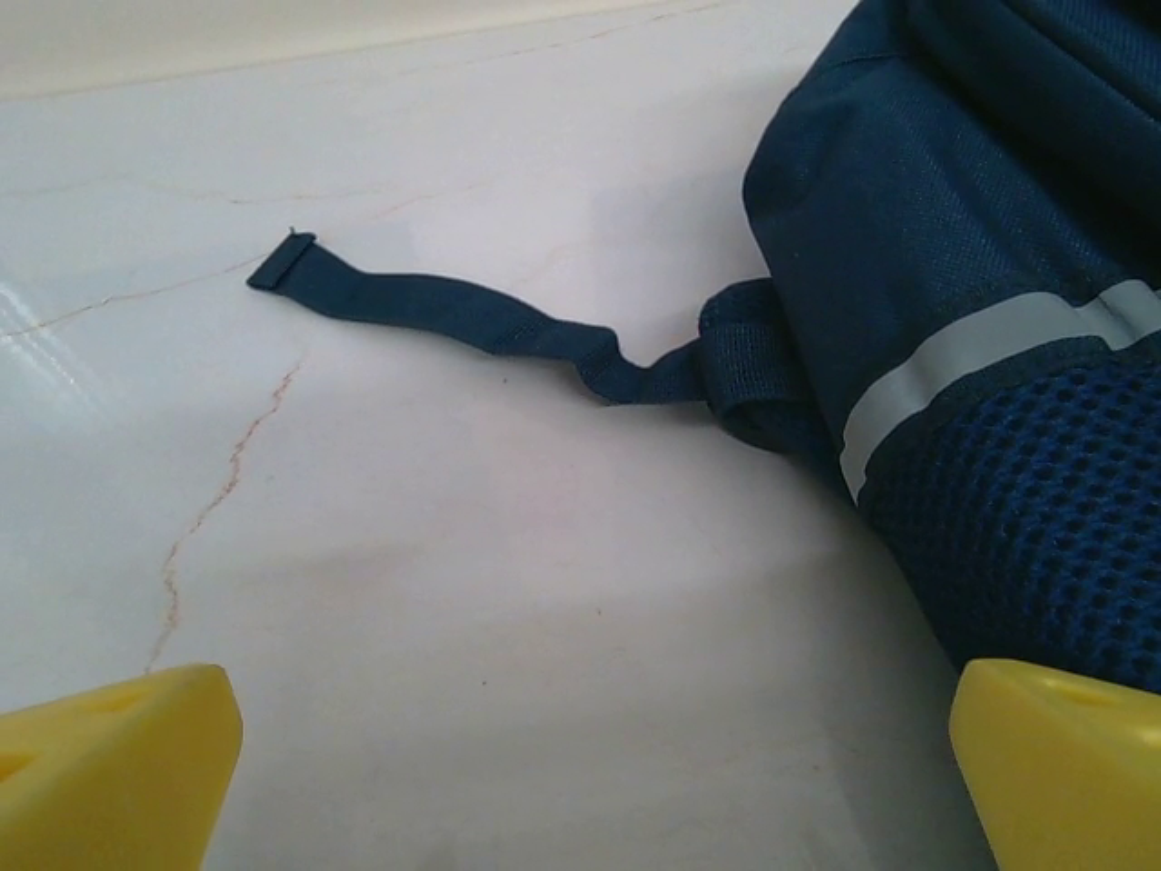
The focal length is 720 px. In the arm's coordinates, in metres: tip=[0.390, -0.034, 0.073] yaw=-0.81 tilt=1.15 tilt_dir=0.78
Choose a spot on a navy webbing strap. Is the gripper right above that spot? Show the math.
Navy webbing strap: pixel (739, 367)
Where the gripper would land: (610, 805)
Gap right in the image ≈ 0.035 m
Gap up in the image ≈ 0.090 m
Image right, in the arm's axes = (cos(yaw), sin(yaw)) = (cos(-0.81), sin(-0.81)) = (0.689, -0.724)
Image up, in the arm's axes = (-sin(yaw), cos(yaw)) = (0.724, 0.689)
Move = gap right · image right + gap up · image up = 0.035 · (0.689, -0.724) + 0.090 · (0.724, 0.689) = (0.089, 0.037) m
New position = tip + move = (0.390, -0.034) + (0.089, 0.037) = (0.479, 0.003) m
Distance to move = √(0.089² + 0.037²) = 0.096 m
Lined up (within 0.02 m)? 0.096 ≥ 0.02, so no
